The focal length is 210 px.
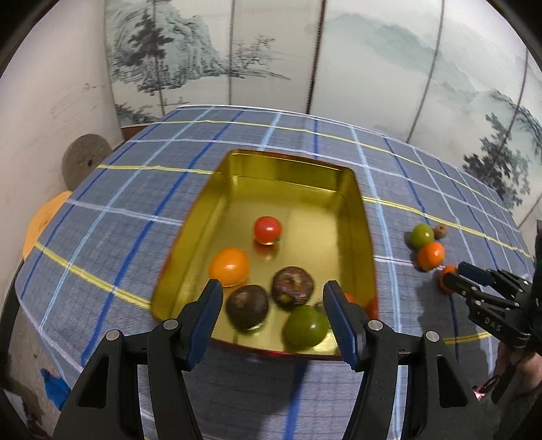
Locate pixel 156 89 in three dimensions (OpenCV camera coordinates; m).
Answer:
(-0.749, -0.904, 0.978)

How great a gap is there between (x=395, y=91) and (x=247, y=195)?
84.8cm

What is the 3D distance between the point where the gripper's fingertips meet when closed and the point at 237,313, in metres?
0.052

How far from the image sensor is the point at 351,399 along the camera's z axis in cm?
12.9

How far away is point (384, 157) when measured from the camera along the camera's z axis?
412mm

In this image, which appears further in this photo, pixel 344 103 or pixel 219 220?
pixel 344 103

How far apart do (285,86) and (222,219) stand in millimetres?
844

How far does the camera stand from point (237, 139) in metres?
0.396

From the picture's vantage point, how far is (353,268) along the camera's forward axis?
216mm

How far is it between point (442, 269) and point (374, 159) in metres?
0.273

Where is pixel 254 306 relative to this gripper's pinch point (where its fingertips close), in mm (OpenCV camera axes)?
(-13, 28, 29)

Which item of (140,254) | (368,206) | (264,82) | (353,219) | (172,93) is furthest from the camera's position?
(172,93)

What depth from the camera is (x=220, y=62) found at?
0.840 m

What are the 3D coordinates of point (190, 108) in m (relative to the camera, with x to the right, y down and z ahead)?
(-0.251, -0.373, 0.535)

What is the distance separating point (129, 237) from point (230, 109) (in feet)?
1.540

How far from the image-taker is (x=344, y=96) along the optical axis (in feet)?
2.363

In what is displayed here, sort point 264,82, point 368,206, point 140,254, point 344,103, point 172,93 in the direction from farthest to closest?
point 172,93 → point 264,82 → point 344,103 → point 368,206 → point 140,254

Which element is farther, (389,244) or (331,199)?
(331,199)

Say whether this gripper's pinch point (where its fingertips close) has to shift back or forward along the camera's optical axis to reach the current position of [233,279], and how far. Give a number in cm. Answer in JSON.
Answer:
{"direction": "forward", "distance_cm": 5.0}

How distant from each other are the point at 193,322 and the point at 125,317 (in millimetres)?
155

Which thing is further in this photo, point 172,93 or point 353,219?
point 172,93

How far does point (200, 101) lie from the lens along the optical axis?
103.8cm

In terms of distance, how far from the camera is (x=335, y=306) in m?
0.089

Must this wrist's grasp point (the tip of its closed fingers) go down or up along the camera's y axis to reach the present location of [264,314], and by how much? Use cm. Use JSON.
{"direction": "down", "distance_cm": 3.6}

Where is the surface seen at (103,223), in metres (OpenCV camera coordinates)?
(-0.246, -0.008, 0.233)

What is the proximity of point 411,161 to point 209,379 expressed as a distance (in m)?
0.591

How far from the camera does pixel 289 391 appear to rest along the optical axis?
13.6cm
